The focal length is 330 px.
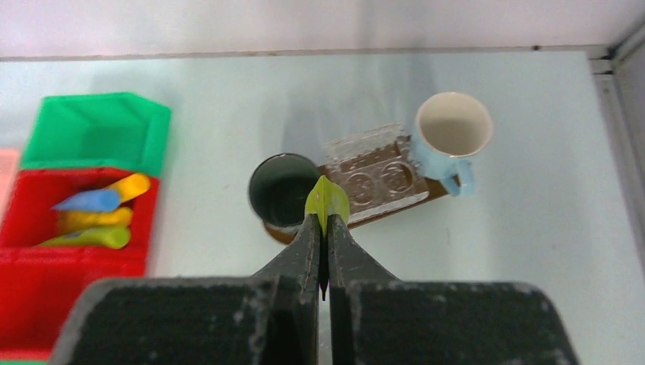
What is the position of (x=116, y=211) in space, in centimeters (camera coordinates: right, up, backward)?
(-28.8, -3.8, -44.8)

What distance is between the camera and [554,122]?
49.7 centimetres

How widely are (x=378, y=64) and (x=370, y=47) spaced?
0.130 feet

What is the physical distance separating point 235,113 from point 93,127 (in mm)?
248

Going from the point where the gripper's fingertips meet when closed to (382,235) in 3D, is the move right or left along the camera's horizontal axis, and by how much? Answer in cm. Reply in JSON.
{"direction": "right", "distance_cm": 8.2}

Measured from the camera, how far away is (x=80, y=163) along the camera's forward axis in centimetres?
45.3

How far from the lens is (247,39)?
567 mm

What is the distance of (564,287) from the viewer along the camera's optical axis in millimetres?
423

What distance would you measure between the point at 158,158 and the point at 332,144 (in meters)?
0.29

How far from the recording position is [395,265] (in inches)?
17.72

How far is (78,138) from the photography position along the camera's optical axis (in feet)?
1.77

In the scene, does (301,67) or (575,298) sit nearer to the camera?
(575,298)

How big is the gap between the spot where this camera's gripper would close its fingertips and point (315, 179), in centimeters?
25.8

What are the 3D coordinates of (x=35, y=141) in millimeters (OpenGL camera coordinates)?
(-425, 63, -474)

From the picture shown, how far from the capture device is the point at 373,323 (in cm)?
3.3

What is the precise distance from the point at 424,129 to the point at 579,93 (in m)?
0.29

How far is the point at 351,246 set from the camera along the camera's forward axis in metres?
0.10

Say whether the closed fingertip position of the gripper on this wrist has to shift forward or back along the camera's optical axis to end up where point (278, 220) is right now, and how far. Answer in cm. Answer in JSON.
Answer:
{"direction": "forward", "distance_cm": 28.8}

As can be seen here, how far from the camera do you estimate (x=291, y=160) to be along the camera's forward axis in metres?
0.40

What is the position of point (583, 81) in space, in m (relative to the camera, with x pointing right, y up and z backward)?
(0.411, 0.162, -0.514)

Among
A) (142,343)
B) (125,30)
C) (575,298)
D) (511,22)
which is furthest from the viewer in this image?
(125,30)

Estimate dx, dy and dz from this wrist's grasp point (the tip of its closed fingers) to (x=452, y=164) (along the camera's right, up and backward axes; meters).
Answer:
(0.143, 0.039, -0.218)

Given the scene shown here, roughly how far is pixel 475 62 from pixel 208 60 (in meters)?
0.47

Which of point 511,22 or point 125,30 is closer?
point 511,22

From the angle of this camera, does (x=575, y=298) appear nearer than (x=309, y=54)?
Yes

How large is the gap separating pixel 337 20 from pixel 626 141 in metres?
0.48

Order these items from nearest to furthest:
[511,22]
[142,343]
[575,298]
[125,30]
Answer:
1. [142,343]
2. [575,298]
3. [511,22]
4. [125,30]
